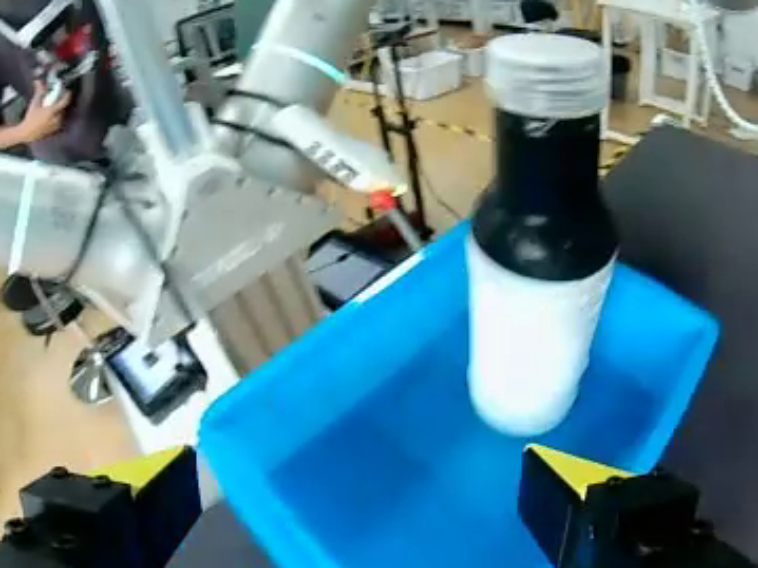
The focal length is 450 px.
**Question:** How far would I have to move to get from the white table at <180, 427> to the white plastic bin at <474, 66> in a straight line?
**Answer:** 114.0 in

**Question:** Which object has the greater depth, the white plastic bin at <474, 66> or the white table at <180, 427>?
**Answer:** The white plastic bin

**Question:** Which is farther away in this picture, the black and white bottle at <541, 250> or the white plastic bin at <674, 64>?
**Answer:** The white plastic bin

